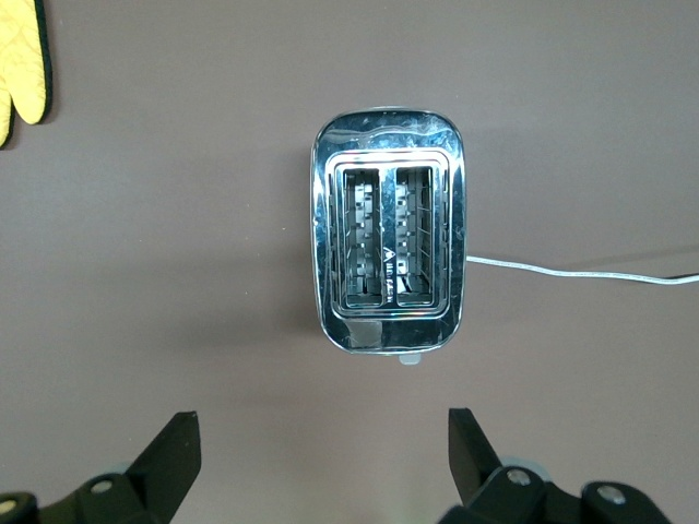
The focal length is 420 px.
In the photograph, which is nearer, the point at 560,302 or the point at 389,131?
the point at 389,131

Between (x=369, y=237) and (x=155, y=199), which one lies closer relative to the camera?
(x=369, y=237)

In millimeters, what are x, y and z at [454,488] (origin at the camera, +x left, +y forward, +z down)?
(-164, 669, 359)

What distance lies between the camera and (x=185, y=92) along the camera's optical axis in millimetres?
581

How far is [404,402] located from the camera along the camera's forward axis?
64.7 centimetres

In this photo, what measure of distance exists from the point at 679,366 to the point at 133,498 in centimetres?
75.8

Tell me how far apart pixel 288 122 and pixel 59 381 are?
53.7cm

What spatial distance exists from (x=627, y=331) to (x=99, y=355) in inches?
31.38

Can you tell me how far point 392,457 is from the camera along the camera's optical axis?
663 millimetres

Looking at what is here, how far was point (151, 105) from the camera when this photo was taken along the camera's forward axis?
58.6 cm

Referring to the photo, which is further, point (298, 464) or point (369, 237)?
point (298, 464)

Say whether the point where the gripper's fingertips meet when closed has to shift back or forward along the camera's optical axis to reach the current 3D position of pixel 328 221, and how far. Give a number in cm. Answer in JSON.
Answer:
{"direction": "forward", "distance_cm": 26.2}

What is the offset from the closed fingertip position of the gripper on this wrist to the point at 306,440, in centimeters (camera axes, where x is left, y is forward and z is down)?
(6.1, 49.9, 21.9)

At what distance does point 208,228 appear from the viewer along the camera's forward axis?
0.612 meters

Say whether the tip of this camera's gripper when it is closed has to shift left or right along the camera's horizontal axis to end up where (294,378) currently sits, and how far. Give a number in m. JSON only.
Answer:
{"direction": "left", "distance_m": 0.078}

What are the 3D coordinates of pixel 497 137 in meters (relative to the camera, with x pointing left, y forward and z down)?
(-0.199, 0.578, -0.174)

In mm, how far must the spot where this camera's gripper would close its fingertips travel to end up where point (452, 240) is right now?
298

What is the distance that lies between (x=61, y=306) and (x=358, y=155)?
53.0cm

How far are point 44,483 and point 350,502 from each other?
502 mm

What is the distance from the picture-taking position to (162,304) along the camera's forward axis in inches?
24.89

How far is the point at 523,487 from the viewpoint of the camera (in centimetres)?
10.0

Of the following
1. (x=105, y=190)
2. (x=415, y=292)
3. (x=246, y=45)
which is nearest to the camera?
(x=415, y=292)

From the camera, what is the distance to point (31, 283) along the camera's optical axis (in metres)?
0.631

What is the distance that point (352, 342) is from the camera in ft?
1.467

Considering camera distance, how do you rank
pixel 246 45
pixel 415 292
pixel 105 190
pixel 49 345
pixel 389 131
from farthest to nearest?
1. pixel 49 345
2. pixel 105 190
3. pixel 246 45
4. pixel 415 292
5. pixel 389 131

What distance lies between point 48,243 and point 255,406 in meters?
0.393

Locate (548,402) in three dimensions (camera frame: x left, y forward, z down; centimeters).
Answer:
(-29.9, 64.0, 21.1)
